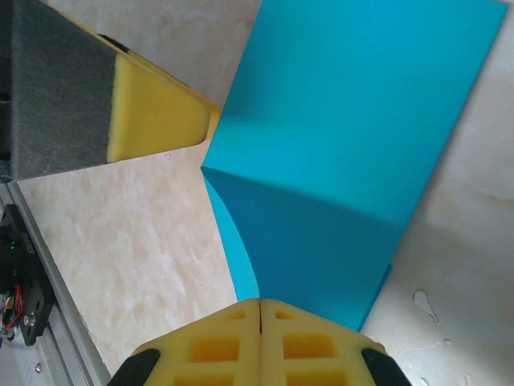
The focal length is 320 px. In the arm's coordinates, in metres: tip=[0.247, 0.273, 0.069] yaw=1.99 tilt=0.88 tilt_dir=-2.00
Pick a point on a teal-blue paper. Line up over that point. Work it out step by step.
Teal-blue paper: at (350, 90)
Where the gripper would land: (330, 297)
Error right in the picture ≈ 0.016 m
Error up in the picture ≈ 0.084 m
Picture right, in the arm's axes = (cos(yaw), sin(yaw)) = (cos(1.99), sin(1.99)) = (-0.407, 0.913)
Picture up, in the arm's axes = (-sin(yaw), cos(yaw)) = (-0.913, -0.407)
Move = error right * picture right + error up * picture up = 0.016 * (-0.407, 0.913) + 0.084 * (-0.913, -0.407) = (-0.083, -0.020) m
Goal = tip + move = (0.247, 0.273) + (-0.083, -0.020) = (0.164, 0.253) m
Distance to move = sqrt((-0.083)^2 + (-0.020)^2) = 0.085 m
Lined up before moving (within 0.02 m)? 0.085 >= 0.02, so no
